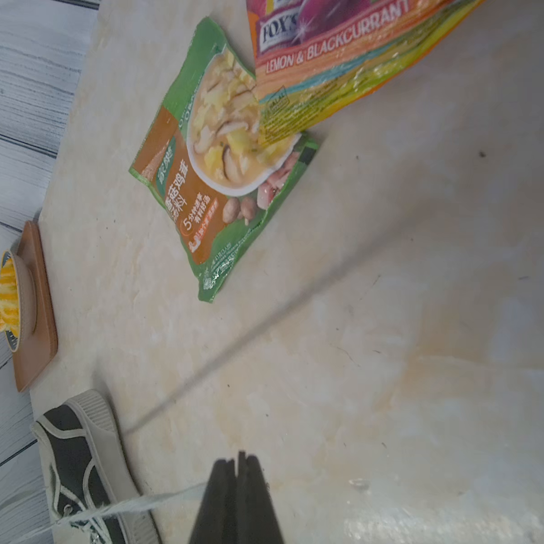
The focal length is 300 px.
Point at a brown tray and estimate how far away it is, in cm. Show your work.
Pixel: (37, 350)
Opposite edges: (34, 380), (38, 232)
Size in the image = √((38 − 34)² + (380 − 232)²) = 148 px
Physical size ≈ 29.6 cm
Distance = focal length × physical size / size in the image = 300 × 29.6 / 148 = 60.0 cm
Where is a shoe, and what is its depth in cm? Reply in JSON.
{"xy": [89, 480], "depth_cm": 32.6}
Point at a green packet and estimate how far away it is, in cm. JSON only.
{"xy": [221, 182], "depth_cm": 20.5}
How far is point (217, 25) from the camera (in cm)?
20.7
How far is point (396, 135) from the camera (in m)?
0.14
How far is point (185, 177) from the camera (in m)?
0.23
